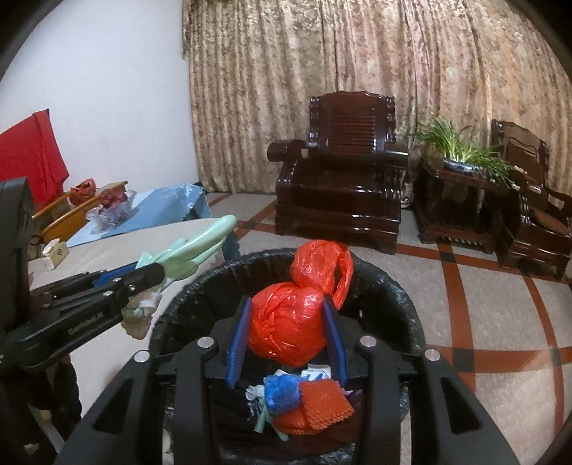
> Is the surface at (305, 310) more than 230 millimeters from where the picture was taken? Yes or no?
No.
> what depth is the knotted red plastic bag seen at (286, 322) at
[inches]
About 4.3 inches from the camera.
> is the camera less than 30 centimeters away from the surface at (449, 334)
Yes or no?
No.
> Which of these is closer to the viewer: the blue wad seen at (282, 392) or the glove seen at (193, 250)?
The glove is closer to the camera.
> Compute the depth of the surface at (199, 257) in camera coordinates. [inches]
The depth is 7.4 inches.
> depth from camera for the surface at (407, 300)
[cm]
It's 24.9 centimeters away.
